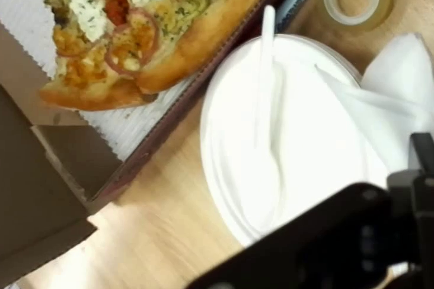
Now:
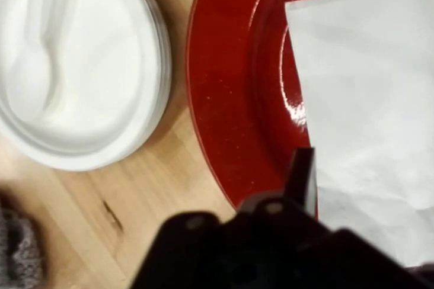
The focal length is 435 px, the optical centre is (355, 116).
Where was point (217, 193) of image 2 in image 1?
out of view
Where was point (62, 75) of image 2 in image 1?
[294, 178]
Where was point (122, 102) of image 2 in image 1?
hidden
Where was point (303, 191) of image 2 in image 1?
on the gripper
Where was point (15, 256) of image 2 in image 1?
out of view
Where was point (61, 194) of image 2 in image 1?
out of view
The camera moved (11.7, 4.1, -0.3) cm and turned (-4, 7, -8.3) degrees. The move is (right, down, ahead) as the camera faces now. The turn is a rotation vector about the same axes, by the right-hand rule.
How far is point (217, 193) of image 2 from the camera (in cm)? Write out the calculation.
Same point in image 1: out of view, so can't triangulate
Depth by eye ≈ 30.0 cm
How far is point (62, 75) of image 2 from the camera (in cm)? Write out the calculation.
Same point in image 1: (294, 178)
Lens distortion: small
Corrected for the turn = (294, 178) rotated by (4, -7, 8.3) degrees = (233, 135)
Parallax in x = 233 − 62 = 171 px
Pixels from centre = 233 − 355 = -122 px
Depth = (focal length × move right − pixels from centre × move ahead) / parallax = (435 × 11.7 − (-122) × (-0.3)) / 171 = (5089.5 − 36.6) / 171 = 5052.9 / 171 = 29.5 cm
